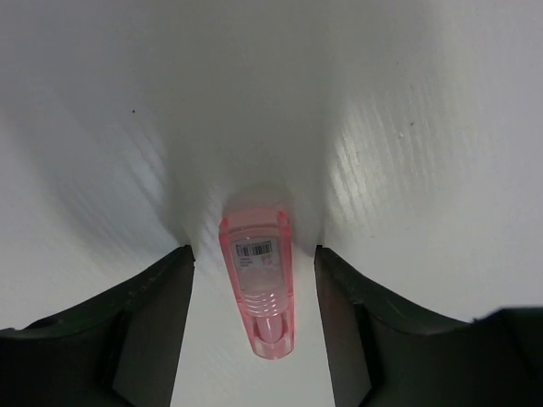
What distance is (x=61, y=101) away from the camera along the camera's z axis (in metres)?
0.113

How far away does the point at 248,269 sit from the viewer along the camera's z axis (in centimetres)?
13.9

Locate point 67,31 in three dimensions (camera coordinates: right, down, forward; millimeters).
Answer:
(-59, -49, 103)

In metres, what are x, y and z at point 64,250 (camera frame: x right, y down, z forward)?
(-0.084, 0.019, 0.145)

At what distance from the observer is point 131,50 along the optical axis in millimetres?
107

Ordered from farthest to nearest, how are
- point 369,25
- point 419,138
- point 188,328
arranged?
point 188,328
point 419,138
point 369,25

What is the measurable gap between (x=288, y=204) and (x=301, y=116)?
0.035 metres

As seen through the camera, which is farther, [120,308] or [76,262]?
[76,262]

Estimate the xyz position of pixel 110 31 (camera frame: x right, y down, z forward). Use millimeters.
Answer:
(-47, -50, 104)

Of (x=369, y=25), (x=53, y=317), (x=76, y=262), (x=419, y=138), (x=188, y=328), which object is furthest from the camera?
(x=188, y=328)

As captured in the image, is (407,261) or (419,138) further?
(407,261)

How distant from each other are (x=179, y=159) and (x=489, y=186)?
118 millimetres

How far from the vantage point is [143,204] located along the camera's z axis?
0.135 meters

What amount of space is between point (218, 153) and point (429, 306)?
0.127 metres

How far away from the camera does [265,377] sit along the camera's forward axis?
0.199 m

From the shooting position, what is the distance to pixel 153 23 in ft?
0.339

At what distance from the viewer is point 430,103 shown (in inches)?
4.75

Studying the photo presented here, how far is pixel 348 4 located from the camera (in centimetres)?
10.4

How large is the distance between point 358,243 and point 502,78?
77 millimetres

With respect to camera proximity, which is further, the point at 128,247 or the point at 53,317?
the point at 128,247

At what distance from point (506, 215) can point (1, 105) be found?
189mm

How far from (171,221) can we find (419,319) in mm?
98

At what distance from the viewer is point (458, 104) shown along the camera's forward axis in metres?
0.121
